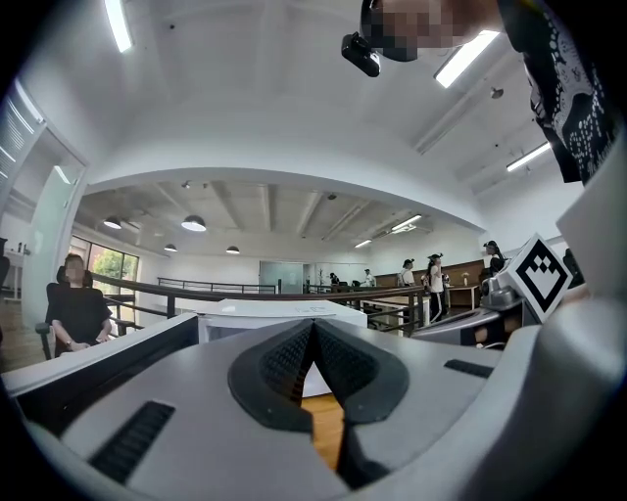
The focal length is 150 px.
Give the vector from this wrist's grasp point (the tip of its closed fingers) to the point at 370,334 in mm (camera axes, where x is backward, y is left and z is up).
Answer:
(30, -27, 1)

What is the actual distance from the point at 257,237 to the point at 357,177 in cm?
450.6

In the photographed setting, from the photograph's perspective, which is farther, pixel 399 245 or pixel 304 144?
pixel 399 245

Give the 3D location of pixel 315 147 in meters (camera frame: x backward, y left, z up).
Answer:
(-1.565, -0.023, 1.228)

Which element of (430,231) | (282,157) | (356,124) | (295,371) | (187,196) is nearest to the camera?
(295,371)

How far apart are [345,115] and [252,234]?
4.658 m

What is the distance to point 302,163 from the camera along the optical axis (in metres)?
1.441

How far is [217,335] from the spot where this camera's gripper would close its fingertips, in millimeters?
341

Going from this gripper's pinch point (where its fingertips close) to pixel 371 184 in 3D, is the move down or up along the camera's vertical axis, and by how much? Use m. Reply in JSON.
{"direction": "up", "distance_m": 0.841}

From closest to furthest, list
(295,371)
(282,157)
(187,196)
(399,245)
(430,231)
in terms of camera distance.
(295,371) → (282,157) → (187,196) → (430,231) → (399,245)

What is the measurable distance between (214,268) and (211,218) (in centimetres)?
171.7

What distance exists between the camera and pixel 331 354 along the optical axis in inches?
3.30

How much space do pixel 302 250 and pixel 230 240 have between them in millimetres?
2657

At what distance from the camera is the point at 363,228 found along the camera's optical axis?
525.3 centimetres

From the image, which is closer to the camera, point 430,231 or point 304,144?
point 304,144

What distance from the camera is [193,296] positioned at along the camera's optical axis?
0.846 metres

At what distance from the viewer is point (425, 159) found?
7.414 ft

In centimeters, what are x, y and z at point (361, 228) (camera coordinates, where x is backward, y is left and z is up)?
(-525.1, -172.1, 77.3)

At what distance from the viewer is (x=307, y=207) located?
4.490 m

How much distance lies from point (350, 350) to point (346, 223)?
4.890 metres

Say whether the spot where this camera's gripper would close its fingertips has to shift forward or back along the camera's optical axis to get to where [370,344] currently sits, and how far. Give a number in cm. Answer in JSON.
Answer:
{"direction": "back", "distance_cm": 4.3}

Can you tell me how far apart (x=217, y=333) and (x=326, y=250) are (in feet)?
17.406

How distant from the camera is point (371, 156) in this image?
5.921ft

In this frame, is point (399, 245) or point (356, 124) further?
point (399, 245)

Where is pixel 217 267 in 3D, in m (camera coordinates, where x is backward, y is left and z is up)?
(-4.597, 3.336, -0.633)

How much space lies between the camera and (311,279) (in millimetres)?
5292

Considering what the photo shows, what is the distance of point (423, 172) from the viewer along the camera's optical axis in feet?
6.981
